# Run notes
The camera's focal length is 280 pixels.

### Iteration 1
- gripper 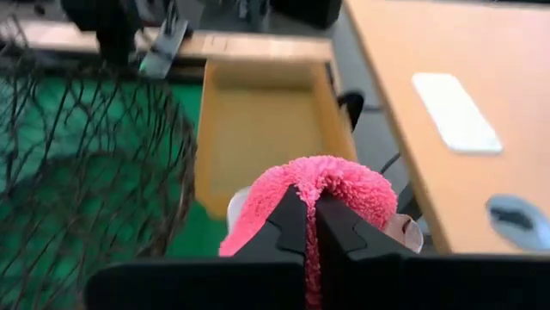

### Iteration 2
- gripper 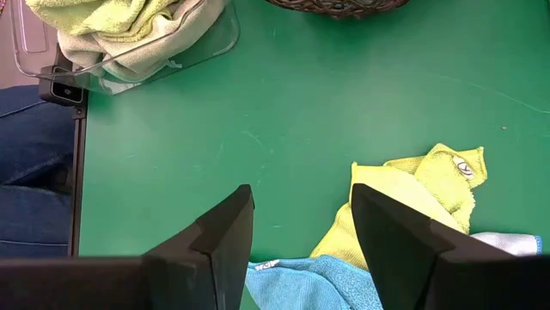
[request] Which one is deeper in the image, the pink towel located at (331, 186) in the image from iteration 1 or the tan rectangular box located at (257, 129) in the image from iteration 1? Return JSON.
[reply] {"value": "tan rectangular box"}
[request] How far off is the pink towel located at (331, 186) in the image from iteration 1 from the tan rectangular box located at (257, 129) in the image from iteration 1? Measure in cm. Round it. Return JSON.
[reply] {"value_cm": 35}
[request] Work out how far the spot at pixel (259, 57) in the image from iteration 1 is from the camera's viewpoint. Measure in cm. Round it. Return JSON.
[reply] {"value_cm": 57}
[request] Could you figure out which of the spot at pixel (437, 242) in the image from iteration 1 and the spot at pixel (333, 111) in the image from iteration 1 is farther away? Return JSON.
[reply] {"value": "spot at pixel (333, 111) in the image from iteration 1"}
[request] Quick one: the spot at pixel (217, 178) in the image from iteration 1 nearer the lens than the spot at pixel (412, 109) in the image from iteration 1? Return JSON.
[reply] {"value": true}
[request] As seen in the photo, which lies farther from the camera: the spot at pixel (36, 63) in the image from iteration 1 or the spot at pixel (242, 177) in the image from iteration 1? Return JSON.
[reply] {"value": "spot at pixel (36, 63) in the image from iteration 1"}
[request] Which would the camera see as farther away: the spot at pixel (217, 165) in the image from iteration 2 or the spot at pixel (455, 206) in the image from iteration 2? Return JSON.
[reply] {"value": "spot at pixel (217, 165) in the image from iteration 2"}
